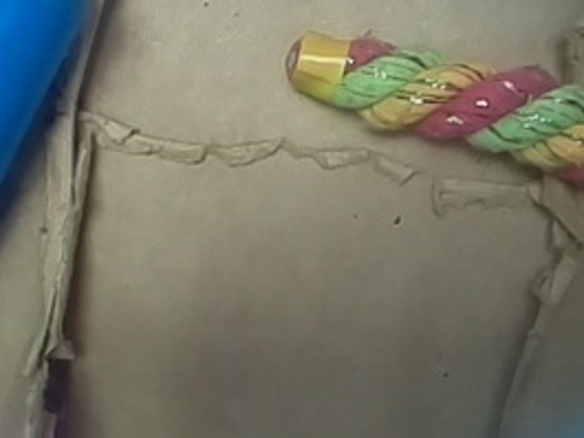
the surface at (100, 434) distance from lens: 17.1cm.
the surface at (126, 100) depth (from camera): 16.2cm.
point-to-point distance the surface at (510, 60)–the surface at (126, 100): 8.3cm.
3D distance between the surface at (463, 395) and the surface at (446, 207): 4.3cm.
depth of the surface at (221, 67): 15.9cm.
